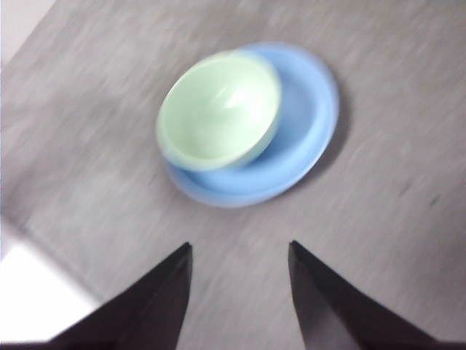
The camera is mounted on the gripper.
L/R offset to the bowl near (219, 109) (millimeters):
24 left
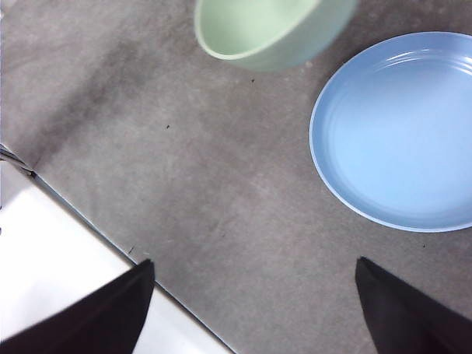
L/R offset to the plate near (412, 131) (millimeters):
153 right
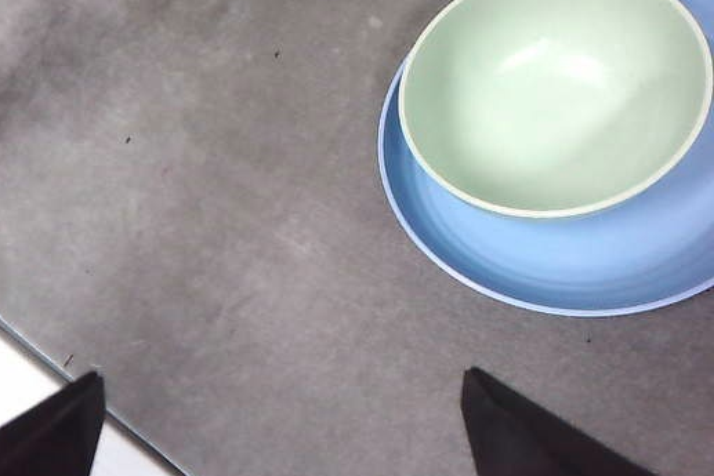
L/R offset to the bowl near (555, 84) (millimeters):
156 right
